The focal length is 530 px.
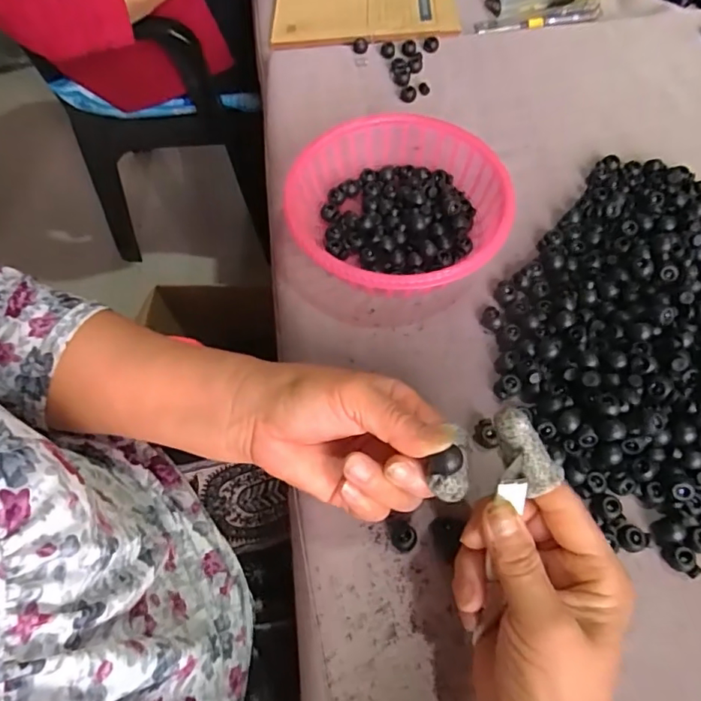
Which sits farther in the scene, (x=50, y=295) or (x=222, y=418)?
(x=50, y=295)

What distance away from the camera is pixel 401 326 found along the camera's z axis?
0.406 m

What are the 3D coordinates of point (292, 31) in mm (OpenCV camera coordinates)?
(-66, -364, 607)

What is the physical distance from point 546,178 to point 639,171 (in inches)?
3.02

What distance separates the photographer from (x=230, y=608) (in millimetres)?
380

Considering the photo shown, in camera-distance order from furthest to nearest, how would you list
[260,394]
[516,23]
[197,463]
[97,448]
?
[516,23], [197,463], [97,448], [260,394]

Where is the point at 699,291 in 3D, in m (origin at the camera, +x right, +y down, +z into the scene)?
(0.252, -0.043, 0.383)

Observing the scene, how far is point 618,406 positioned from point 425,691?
20.3 centimetres

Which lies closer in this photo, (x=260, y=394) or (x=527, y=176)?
(x=260, y=394)

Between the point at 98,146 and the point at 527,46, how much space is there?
2.381 feet

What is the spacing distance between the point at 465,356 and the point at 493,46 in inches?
15.49

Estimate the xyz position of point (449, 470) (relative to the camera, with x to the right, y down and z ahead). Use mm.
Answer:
(47, 57, 251)

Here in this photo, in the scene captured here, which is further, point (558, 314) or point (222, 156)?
point (222, 156)

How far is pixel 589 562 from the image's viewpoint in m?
0.248

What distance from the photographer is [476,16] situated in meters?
0.635

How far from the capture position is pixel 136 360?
31.4 cm

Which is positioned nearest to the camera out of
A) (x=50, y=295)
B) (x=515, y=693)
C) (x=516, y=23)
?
(x=515, y=693)

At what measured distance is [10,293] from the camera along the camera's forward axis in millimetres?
326

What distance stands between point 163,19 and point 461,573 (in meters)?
0.755

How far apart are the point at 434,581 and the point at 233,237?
4.185ft

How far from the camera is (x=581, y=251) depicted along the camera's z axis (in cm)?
42.5

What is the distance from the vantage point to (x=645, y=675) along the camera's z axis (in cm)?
29.8

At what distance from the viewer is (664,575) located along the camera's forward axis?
319mm
